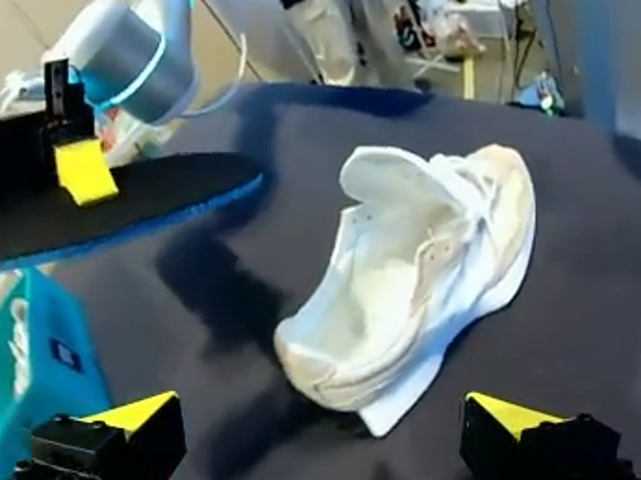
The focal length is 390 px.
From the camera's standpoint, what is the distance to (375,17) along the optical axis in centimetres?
136.7

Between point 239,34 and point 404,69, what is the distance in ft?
3.22

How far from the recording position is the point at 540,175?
0.37 meters

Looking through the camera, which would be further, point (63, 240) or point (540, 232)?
point (540, 232)

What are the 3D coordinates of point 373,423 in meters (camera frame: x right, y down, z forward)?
(0.040, 0.141, 0.276)

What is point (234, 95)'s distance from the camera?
0.96m

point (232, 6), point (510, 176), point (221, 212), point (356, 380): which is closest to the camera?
point (356, 380)

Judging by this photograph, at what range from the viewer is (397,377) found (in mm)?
260

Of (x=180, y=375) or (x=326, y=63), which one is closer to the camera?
(x=180, y=375)

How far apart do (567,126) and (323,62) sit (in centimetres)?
122.8

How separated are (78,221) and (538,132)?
46.0cm

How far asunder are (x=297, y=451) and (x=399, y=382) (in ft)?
0.39

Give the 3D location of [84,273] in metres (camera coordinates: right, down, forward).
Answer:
(-0.525, 0.070, 0.755)

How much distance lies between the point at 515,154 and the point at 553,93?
886 millimetres

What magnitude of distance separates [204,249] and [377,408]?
38.4 centimetres

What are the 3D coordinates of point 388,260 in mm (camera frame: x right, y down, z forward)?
(57, 17, 329)

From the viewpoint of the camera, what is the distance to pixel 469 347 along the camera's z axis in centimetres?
29.9

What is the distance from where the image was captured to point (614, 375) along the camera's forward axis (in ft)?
0.73

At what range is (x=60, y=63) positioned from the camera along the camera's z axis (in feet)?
0.62

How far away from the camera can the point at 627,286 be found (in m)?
0.25

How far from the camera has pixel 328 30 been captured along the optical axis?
1.30 meters

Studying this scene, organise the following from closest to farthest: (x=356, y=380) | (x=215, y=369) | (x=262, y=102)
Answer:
(x=356, y=380), (x=215, y=369), (x=262, y=102)

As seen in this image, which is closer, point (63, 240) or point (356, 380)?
point (63, 240)
